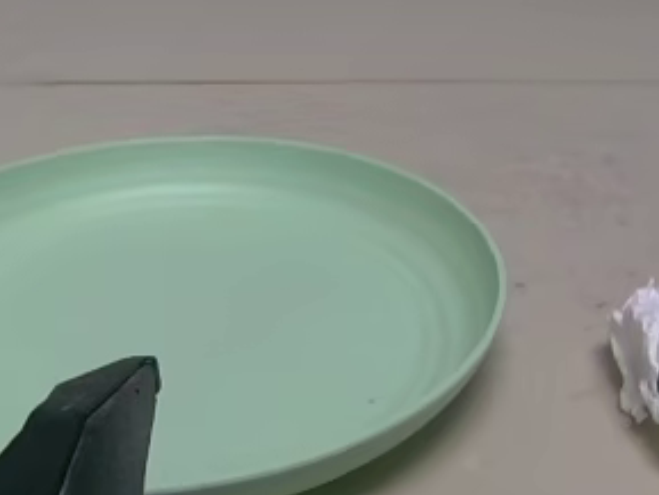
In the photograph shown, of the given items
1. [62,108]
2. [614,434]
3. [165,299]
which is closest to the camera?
[614,434]

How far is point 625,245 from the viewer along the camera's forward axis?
1.103 ft

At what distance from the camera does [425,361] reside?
0.818 ft

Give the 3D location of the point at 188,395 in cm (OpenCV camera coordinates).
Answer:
(-3.8, 4.0, 24.1)

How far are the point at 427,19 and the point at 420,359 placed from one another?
45.3 centimetres

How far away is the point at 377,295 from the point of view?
0.941 ft

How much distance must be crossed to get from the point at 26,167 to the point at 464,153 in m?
0.20

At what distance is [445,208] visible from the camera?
12.40 inches

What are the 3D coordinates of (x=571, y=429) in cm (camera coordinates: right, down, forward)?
(6.4, 4.9, 23.6)

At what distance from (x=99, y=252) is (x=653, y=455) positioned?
0.19 meters

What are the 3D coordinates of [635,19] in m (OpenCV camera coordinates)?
(0.217, -0.161, 0.652)

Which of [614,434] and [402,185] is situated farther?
[402,185]

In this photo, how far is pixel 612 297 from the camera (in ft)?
0.99

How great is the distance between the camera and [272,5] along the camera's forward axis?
0.69m

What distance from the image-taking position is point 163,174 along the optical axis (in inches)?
14.21

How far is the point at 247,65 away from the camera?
55.5 cm

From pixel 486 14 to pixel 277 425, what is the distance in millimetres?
509

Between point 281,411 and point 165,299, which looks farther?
point 165,299

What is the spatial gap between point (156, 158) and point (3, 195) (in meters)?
0.06

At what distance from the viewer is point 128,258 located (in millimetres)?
312

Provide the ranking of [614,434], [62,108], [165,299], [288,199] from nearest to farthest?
[614,434]
[165,299]
[288,199]
[62,108]

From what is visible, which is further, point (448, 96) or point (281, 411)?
point (448, 96)

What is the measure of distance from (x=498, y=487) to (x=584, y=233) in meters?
0.16
